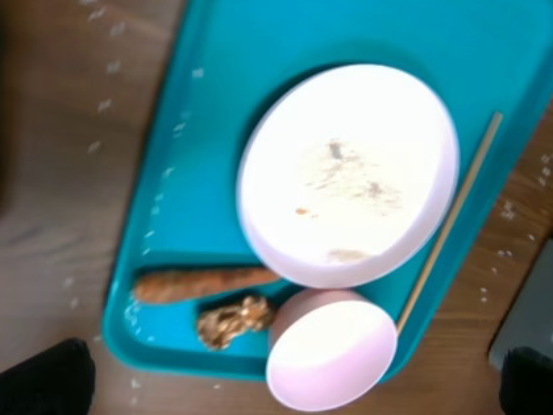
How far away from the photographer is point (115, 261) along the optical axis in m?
0.337

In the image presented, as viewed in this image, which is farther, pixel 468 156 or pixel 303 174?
pixel 468 156

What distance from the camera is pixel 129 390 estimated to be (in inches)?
15.26

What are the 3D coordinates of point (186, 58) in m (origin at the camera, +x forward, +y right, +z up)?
(0.287, -0.059, 0.098)

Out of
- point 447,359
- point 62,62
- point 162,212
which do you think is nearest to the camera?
point 62,62

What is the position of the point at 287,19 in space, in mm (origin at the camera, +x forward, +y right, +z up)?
(296, 8, 130)

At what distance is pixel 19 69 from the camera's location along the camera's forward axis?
27.2 cm

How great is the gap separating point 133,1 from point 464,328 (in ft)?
1.471

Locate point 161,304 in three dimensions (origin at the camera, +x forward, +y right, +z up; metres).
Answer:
(0.330, -0.087, -0.074)

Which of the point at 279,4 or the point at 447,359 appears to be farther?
the point at 447,359

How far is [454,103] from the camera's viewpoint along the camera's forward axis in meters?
0.354

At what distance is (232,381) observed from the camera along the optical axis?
414 millimetres

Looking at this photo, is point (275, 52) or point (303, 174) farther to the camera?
point (303, 174)

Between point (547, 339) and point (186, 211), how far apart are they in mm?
391

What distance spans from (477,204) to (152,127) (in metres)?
0.295

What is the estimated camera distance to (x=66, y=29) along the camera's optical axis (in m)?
0.270

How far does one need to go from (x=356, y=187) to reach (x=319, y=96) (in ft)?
0.269

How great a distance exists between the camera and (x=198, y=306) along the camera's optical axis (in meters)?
0.365

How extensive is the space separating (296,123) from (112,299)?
0.192 metres

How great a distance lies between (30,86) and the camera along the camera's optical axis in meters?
0.277

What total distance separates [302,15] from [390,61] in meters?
0.078

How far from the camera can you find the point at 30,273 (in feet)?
1.063

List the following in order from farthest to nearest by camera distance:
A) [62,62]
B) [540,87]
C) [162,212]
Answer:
[540,87] → [162,212] → [62,62]
